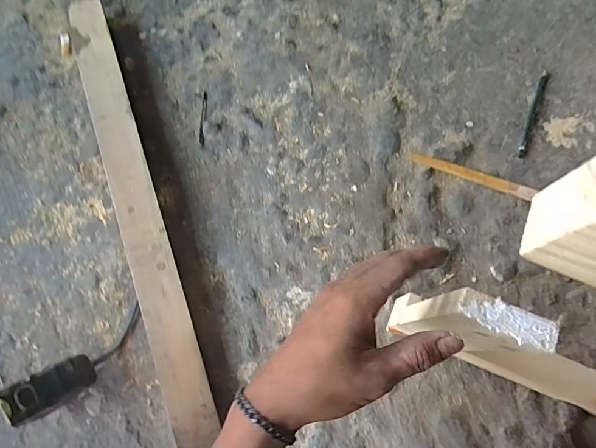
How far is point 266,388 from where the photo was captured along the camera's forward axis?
0.256 metres

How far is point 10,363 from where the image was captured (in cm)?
46.3

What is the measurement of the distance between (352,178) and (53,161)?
401mm

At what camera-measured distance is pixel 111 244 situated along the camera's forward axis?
50.5 cm

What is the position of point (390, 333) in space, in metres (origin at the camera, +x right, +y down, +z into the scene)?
(0.108, 0.127, 0.472)

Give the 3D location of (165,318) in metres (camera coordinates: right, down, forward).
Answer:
(-0.148, 0.105, 0.454)

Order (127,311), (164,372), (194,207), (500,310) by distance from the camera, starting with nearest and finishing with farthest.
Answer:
1. (500,310)
2. (164,372)
3. (127,311)
4. (194,207)

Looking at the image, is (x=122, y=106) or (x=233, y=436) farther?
(x=122, y=106)

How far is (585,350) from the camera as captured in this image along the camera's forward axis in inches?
19.04

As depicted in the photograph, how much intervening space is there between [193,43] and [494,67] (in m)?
0.450

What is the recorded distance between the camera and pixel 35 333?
474 mm

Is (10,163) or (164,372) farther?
(10,163)

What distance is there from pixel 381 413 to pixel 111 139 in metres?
0.464

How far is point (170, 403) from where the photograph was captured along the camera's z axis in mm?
427

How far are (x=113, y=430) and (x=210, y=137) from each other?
14.53 inches

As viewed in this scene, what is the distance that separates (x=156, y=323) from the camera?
0.452 meters

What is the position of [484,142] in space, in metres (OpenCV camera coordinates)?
(0.259, -0.114, 0.566)

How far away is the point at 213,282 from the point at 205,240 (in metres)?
0.055

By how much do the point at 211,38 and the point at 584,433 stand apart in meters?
0.696

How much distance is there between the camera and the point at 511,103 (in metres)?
0.587

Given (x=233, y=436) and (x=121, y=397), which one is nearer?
(x=233, y=436)

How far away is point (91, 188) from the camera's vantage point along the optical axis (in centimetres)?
53.5

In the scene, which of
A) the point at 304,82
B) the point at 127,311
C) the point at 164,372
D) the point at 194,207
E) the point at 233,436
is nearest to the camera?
the point at 233,436
